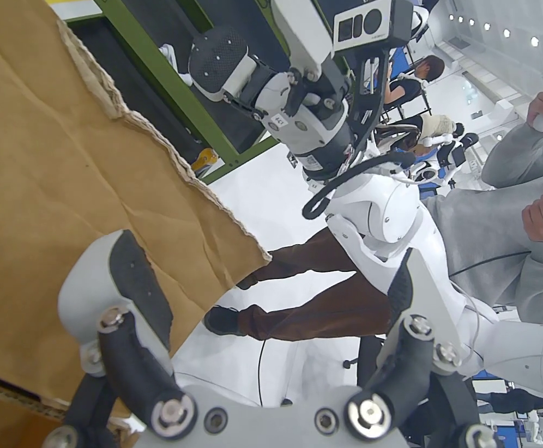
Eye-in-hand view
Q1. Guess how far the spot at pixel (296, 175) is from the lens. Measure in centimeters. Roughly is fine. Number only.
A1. 214

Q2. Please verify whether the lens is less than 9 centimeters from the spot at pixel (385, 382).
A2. yes

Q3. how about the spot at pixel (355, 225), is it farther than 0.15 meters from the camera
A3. yes

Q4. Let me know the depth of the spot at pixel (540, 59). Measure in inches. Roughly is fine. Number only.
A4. 154

